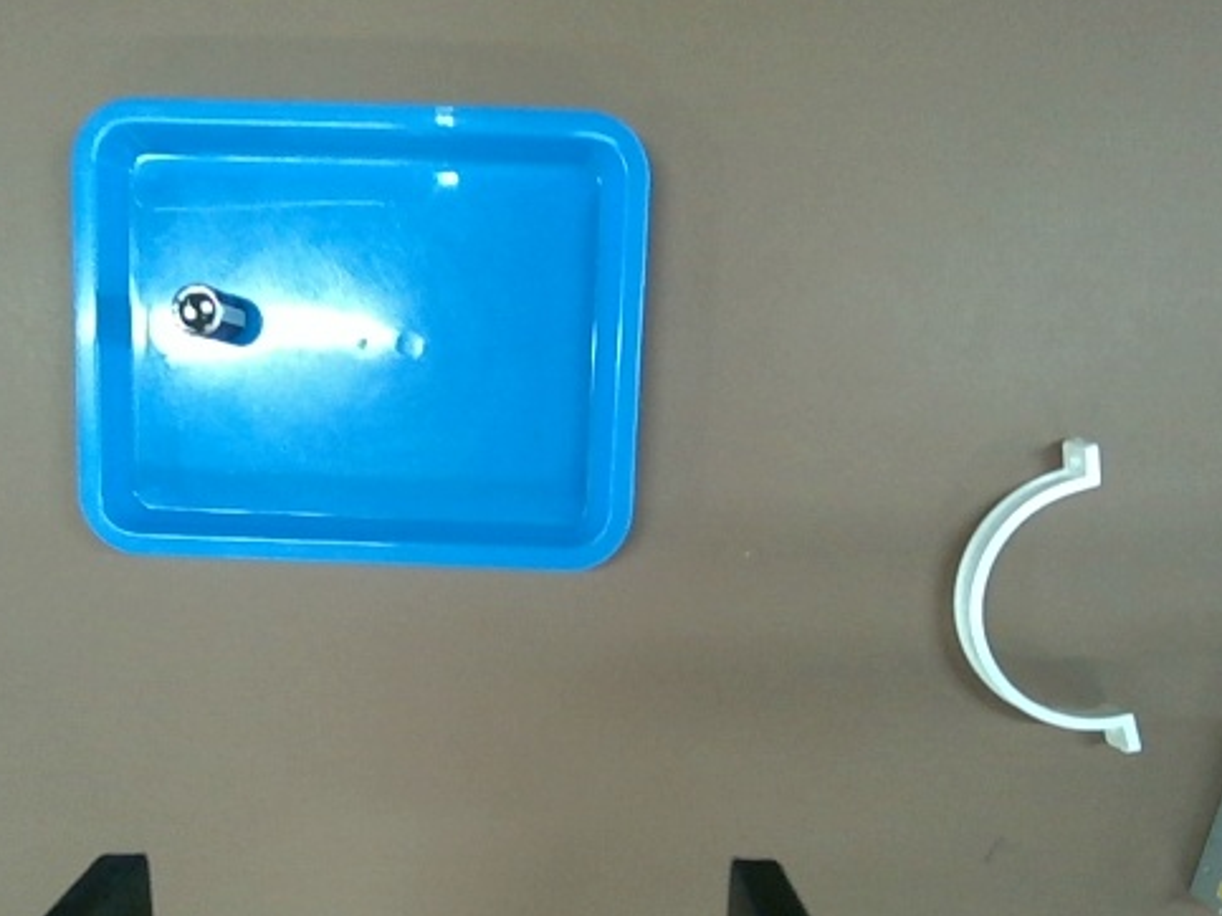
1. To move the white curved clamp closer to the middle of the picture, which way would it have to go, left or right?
left
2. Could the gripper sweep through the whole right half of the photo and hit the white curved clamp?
yes
